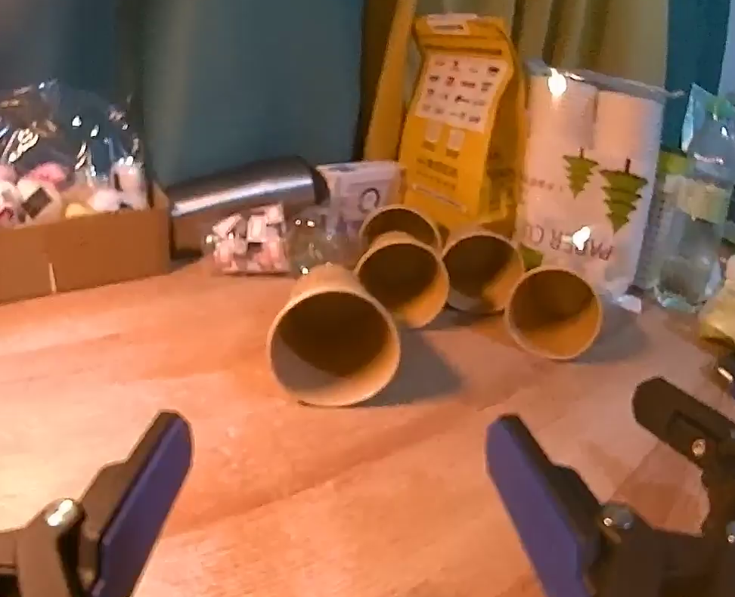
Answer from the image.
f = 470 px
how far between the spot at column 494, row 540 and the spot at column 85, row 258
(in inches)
I'd say 14.3 inches.
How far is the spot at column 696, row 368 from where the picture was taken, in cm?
It's about 33.7 centimeters away.
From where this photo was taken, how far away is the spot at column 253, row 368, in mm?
Around 289 millimeters.
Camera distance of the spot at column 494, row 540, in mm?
It's about 188 millimeters away.
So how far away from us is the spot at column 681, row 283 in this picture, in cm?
The depth is 43.5 centimeters.
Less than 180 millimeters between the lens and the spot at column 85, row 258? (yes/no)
No
